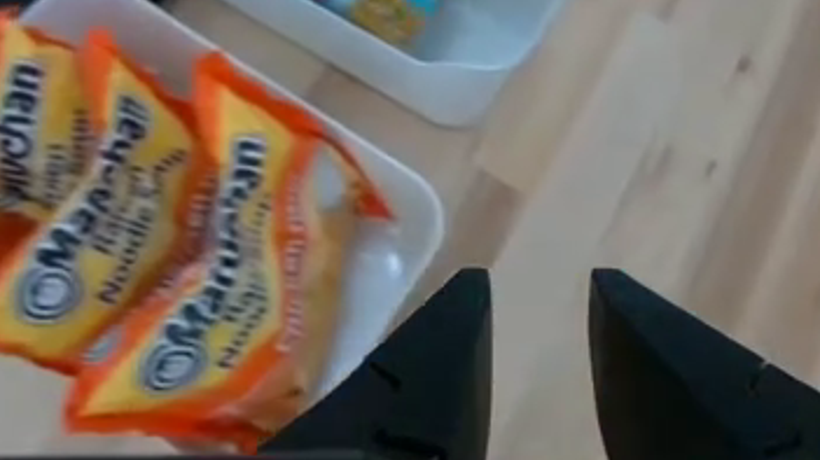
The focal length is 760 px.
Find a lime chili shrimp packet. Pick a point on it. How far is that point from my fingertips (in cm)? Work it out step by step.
Where the fingertips would meet: pixel (539, 304), depth ≈ 11.0 cm
Lime chili shrimp packet: pixel (211, 372), depth ≈ 26.4 cm
Ahead = object depth - fingertip depth = 26.4 - 11.0 = 15.4 cm
Right of the fingertips ≈ -10.0 cm
Down from the fingertips ≈ 5.1 cm
Distance = sqrt(ahead^2 + right^2 + down^2) = sqrt(15.4^2 + (-10.0)^2 + 5.1^2) = 19.1 cm
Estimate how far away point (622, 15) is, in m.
0.466
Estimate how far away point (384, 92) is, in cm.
41.2
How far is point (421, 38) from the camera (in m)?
0.427
